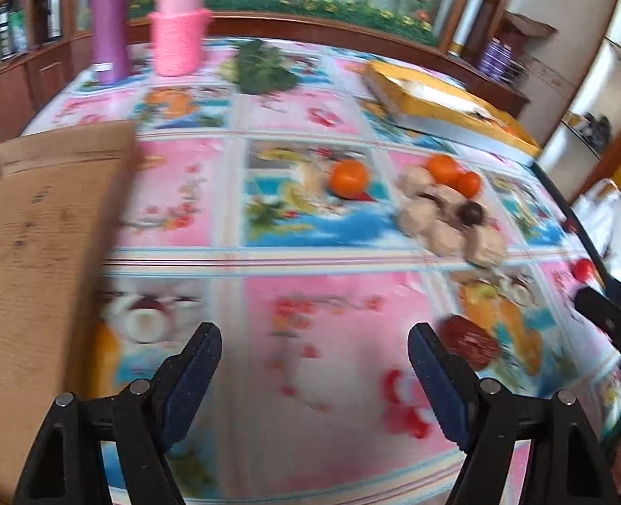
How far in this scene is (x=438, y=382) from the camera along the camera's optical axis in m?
0.080

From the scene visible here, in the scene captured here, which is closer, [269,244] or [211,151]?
[269,244]

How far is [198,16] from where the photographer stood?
0.919 feet

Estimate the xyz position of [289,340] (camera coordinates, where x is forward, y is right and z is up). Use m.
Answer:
(0.158, -0.012, -0.049)

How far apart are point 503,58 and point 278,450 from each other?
67.24 inches

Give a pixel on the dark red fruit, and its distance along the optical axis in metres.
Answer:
(467,341), 0.163 metres

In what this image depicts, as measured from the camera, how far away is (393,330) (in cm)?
17.3

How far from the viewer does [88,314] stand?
0.421 ft

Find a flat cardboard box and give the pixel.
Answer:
(17,260)

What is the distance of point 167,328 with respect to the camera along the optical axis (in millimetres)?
147

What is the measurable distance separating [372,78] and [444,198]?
0.911 ft

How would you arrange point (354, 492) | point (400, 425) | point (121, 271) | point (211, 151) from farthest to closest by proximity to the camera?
point (211, 151) → point (121, 271) → point (400, 425) → point (354, 492)

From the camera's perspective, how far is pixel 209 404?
12.8 centimetres

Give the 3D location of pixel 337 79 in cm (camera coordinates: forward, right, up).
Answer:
(41.9, 4.3, 28.5)

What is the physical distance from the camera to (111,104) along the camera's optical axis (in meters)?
0.279

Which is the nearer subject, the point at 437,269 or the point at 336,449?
the point at 336,449

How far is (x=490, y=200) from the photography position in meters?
0.292

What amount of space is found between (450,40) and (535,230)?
136.0cm

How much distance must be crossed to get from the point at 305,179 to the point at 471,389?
0.681ft
